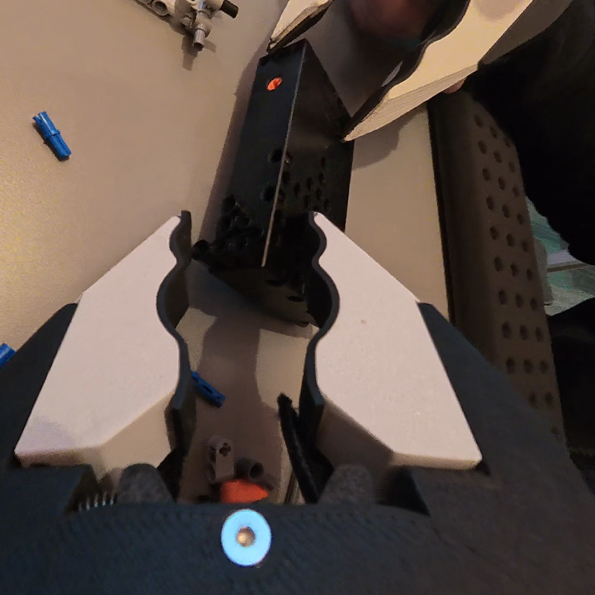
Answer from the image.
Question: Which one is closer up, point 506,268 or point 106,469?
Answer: point 106,469

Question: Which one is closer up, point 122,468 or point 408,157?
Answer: point 122,468

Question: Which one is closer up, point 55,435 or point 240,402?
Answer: point 55,435

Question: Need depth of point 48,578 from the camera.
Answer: 0.046 m

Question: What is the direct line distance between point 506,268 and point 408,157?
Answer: 0.101 m

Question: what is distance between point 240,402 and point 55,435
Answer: 0.106 m

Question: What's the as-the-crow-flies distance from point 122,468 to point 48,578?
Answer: 0.019 m

